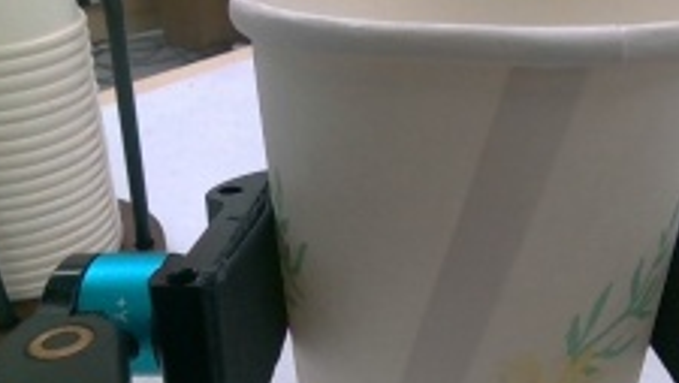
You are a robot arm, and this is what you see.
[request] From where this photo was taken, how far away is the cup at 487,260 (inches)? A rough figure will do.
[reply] roughly 3 in
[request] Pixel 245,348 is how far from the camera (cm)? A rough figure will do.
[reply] roughly 8 cm
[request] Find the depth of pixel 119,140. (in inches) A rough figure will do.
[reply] roughly 17 in
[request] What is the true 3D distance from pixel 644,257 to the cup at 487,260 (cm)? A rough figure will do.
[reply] roughly 2 cm
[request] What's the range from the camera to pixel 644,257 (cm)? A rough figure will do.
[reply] roughly 7 cm
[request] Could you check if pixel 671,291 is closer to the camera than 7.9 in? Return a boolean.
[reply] true
